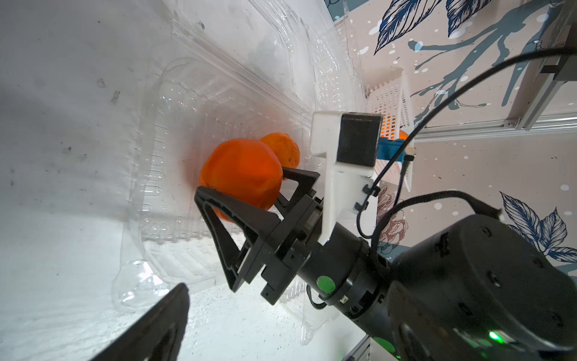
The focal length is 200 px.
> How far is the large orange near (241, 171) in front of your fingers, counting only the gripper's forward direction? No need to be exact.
The forward offset of the large orange near (241, 171) from the gripper's fingertips along the gripper's axis is 0.09 meters.
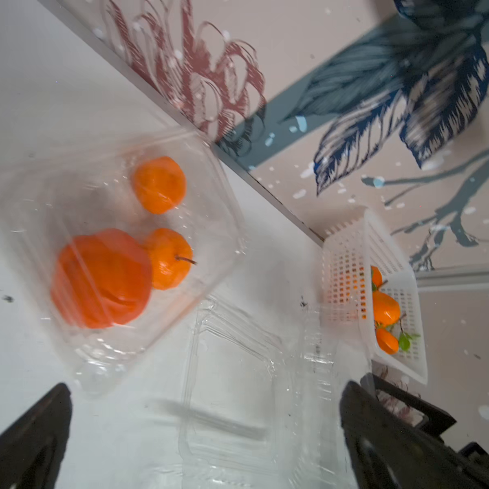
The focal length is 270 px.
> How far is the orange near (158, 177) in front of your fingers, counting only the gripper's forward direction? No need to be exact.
The forward offset of the orange near (158, 177) from the gripper's fingertips along the gripper's axis is 0.22 meters.
